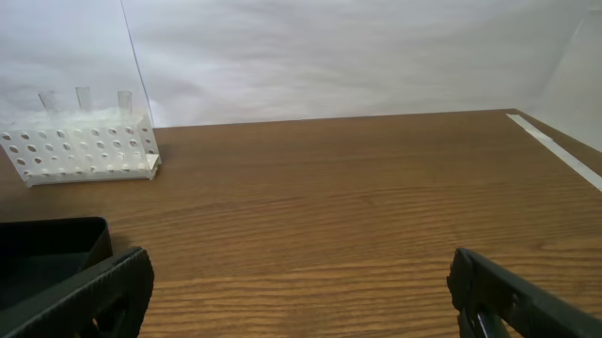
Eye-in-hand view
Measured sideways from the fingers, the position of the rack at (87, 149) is 0.32 metres to the left.
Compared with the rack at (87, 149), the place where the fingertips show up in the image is lower.
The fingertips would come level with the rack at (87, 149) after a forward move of 0.28 metres.
